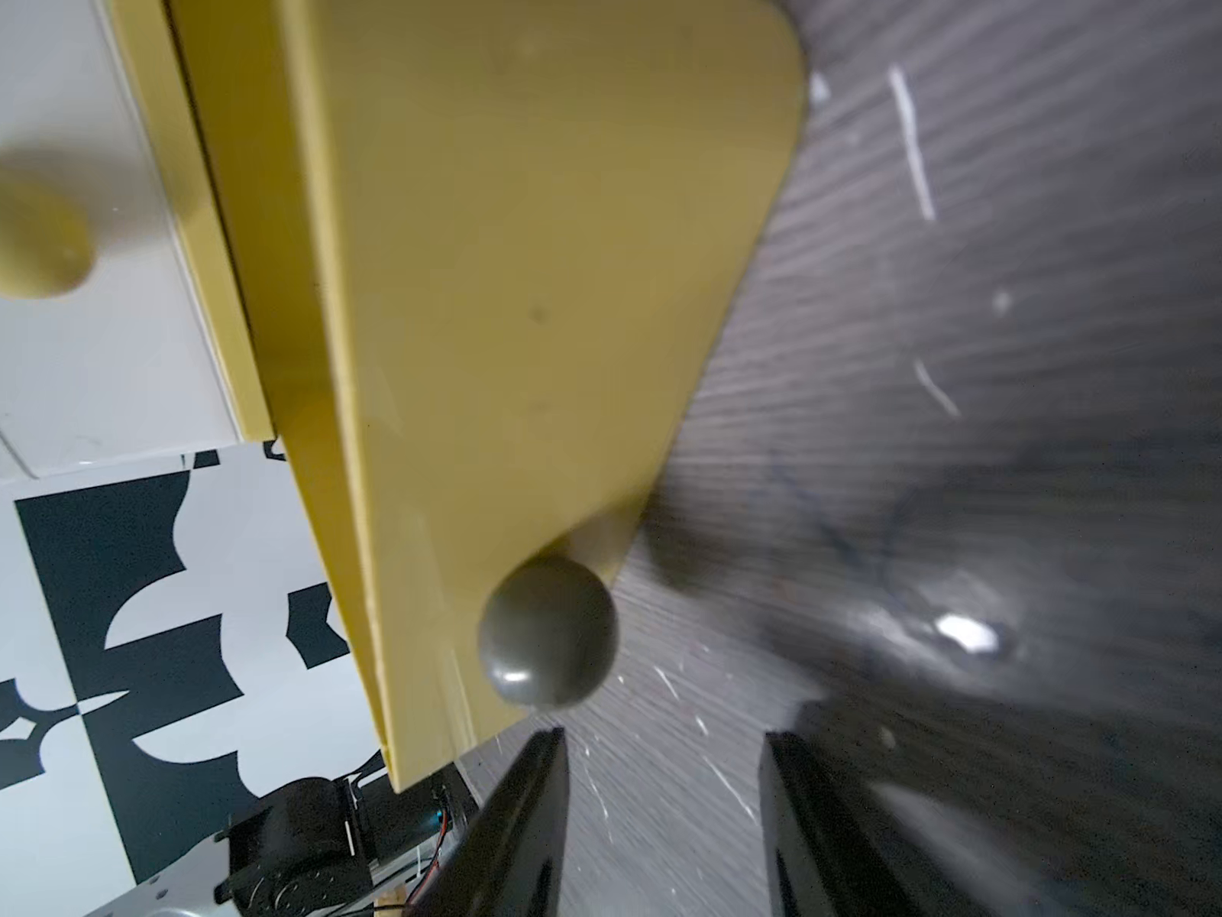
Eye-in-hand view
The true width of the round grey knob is 0.03 m.
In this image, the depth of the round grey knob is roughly 0.10 m.
